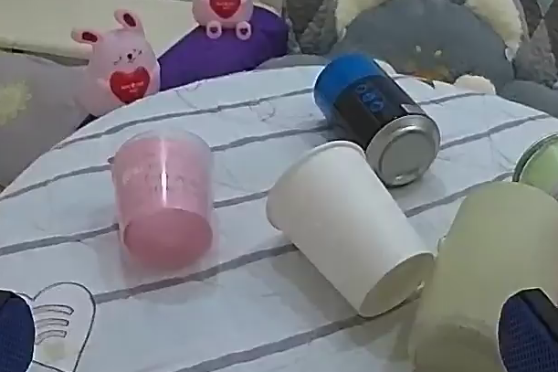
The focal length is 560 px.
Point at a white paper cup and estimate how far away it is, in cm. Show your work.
Position in the image: (349, 226)
Edge pixels: (315, 268), (390, 195)
Size in pixels = √((390 - 315)² + (268 - 195)²) = 105 px
Actual size ≈ 5.9 cm
Depth = focal length × actual size / size in pixels = 560 × 5.9 / 105 = 31.5 cm
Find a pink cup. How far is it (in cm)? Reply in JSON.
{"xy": [163, 198], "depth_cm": 31.5}
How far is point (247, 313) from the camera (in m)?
0.305
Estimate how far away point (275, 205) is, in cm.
33.2
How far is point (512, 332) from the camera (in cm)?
10.1
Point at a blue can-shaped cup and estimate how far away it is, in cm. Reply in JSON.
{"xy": [376, 118], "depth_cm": 39.7}
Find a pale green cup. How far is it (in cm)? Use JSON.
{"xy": [490, 290], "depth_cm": 24.3}
